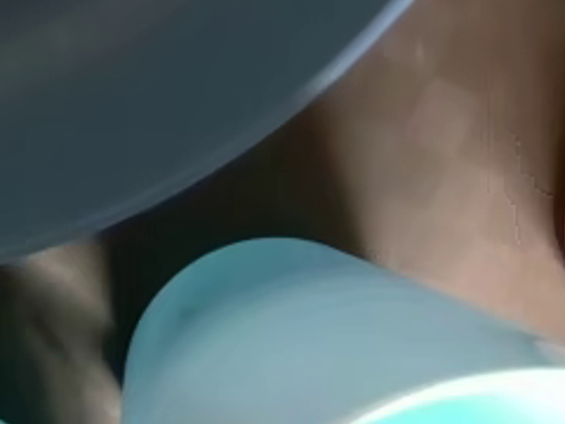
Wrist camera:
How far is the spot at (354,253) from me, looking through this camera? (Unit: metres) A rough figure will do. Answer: Approximately 0.16 m.
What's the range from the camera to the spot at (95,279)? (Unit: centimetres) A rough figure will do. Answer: I'd say 15 cm.
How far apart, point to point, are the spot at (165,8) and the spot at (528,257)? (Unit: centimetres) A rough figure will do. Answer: I'd say 9 cm.
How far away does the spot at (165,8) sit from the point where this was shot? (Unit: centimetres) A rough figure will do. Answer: It's 13 cm away.
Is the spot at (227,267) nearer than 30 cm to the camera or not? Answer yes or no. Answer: yes
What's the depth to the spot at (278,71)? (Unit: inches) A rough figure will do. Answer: Close to 4 in.
